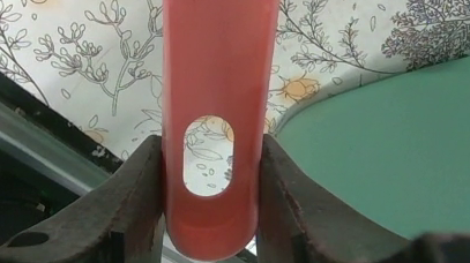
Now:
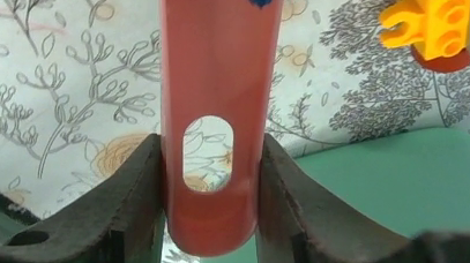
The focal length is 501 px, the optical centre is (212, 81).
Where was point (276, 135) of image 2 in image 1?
[329, 66]
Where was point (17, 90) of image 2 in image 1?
[87, 27]
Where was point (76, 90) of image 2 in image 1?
[137, 25]
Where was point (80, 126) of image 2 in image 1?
[144, 61]
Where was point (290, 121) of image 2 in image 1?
[341, 49]
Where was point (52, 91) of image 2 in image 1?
[116, 27]
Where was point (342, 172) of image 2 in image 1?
[399, 97]
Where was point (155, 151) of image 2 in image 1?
on the gripper
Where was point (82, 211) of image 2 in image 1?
on the gripper
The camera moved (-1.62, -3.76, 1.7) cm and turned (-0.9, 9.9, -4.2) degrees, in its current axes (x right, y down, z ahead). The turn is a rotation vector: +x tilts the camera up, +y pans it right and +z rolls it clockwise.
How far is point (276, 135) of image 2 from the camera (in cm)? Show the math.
In image 1: (329, 66)
Lens distortion: small
With the camera's turn undone = (329, 66) rotated by (0.9, -9.9, 4.2) degrees = (242, 64)
Shift in y = 64 - 135 = -71 px
Pixels from centre = 64 - 81 = -17 px
Depth = (focal length × move down - pixels from centre × move ahead) / shift = (501 × (-3.76) - (-17) × 1.7) / (-71) = (-1883.76 - (-28.9)) / (-71) = -1854.86 / (-71) = 26.1 cm
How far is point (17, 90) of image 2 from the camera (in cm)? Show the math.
In image 1: (87, 27)
Lens distortion: small
With the camera's turn undone = (87, 27) rotated by (0.9, -9.9, 4.2) degrees = (-5, 3)
Shift in y = 3 - 90 = -87 px
Pixels from centre = 3 - 81 = -78 px
Depth = (focal length × move down - pixels from centre × move ahead) / shift = (501 × (-3.76) - (-78) × 1.7) / (-87) = (-1883.76 - (-132.6)) / (-87) = -1751.16 / (-87) = 20.1 cm
